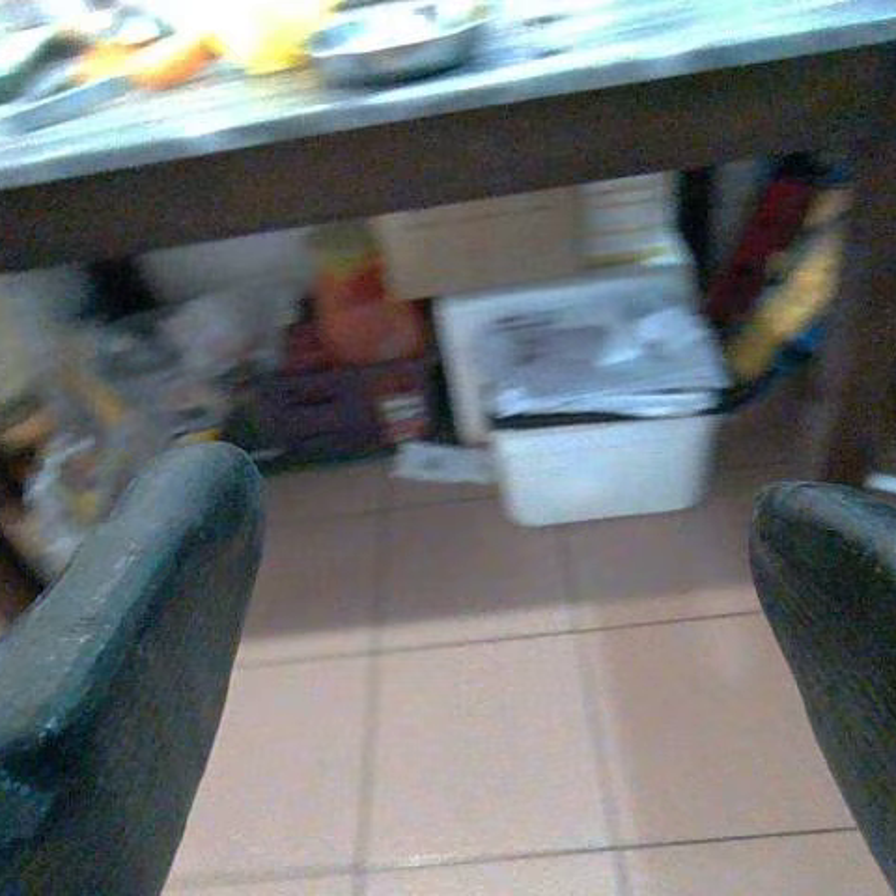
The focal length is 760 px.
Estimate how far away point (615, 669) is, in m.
0.959
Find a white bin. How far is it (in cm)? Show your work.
Location: (626, 467)
Endpoints: (500, 479), (710, 464)
Size in pixels = √((710 - 500)² + (479 - 464)²) = 211 px
Real size ≈ 29.8 cm
Distance = focal length × real size / size in pixels = 760 × 29.8 / 211 = 107.3 cm
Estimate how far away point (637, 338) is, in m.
1.019
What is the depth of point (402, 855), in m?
0.832
